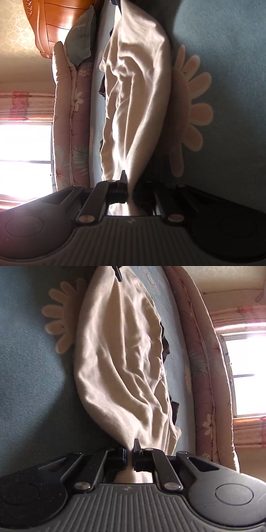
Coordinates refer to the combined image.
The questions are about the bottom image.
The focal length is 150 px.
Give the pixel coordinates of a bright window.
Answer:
(259,374)

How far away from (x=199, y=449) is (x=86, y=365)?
0.79 metres

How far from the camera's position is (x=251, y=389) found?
188.6cm

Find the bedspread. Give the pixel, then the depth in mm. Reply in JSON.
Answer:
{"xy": [9, 368], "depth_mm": 90}

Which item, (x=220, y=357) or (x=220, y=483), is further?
(x=220, y=357)

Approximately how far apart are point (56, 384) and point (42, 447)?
0.194 ft

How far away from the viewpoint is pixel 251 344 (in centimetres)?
187.7

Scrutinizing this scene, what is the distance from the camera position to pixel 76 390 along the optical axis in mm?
151

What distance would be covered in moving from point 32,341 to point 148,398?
16.3cm

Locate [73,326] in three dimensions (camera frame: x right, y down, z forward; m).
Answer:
(-0.067, -0.086, 0.154)

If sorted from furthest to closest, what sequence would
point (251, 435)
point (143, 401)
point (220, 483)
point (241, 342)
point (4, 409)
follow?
point (241, 342) > point (251, 435) > point (143, 401) > point (4, 409) > point (220, 483)

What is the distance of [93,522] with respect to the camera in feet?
0.12

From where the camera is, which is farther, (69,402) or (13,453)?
(69,402)

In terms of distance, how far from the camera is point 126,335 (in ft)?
0.68

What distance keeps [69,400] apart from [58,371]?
0.104 ft

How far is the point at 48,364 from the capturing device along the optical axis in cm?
12.5

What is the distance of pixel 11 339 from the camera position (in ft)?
0.30

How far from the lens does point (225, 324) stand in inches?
73.81

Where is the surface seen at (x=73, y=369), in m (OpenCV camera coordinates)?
(-0.062, -0.031, 0.151)
